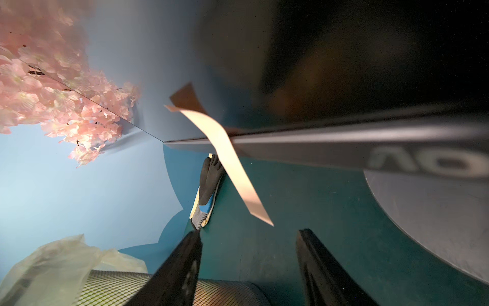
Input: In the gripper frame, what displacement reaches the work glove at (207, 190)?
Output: Left by 4.5 inches, down by 10.2 inches, forward by 13.3 inches.
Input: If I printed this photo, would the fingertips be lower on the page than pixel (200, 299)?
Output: No.
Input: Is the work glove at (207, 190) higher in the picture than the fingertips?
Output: Yes.
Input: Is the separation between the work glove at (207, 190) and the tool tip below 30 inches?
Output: Yes.
